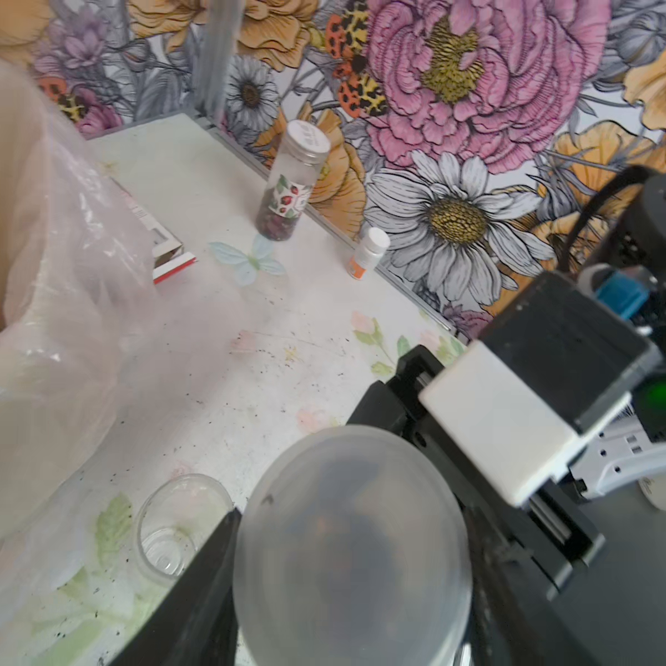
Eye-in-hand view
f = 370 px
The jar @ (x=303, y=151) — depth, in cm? Around 50.3 cm.
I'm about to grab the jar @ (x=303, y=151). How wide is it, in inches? Just about 2.5 in.
